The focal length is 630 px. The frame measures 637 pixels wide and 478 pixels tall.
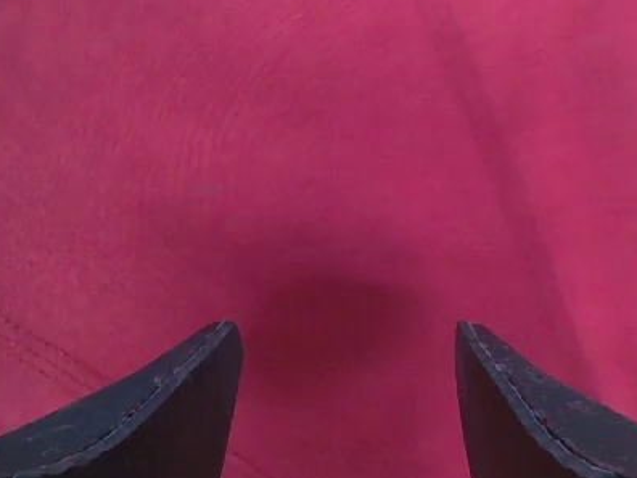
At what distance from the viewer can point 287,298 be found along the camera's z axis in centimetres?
17.1

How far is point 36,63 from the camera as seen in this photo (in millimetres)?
161

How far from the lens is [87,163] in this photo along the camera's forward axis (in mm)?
165

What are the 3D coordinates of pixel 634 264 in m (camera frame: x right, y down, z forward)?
(0.088, 0.007, 0.168)

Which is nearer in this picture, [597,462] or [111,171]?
[597,462]

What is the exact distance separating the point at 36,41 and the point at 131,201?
0.145 feet

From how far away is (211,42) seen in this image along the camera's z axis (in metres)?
0.161

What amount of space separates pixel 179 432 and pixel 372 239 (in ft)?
0.260

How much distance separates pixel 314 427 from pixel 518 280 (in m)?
0.070

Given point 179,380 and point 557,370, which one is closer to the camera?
point 179,380

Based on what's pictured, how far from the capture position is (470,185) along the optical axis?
0.166 metres

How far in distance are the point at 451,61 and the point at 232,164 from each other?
62 millimetres

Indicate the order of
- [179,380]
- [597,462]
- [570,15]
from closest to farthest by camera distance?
[597,462], [179,380], [570,15]

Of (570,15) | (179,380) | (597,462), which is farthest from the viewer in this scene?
(570,15)

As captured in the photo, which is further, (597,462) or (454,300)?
(454,300)

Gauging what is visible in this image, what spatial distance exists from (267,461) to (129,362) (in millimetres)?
47

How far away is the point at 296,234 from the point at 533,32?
0.080 meters

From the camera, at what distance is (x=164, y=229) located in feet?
0.550

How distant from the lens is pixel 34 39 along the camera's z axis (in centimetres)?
16.0

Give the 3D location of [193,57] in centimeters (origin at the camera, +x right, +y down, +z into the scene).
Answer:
(-3.1, -4.5, 16.1)

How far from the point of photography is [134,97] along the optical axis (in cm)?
16.3

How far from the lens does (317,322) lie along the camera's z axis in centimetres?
17.2

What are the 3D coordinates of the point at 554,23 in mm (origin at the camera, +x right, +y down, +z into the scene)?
(61, -56, 160)
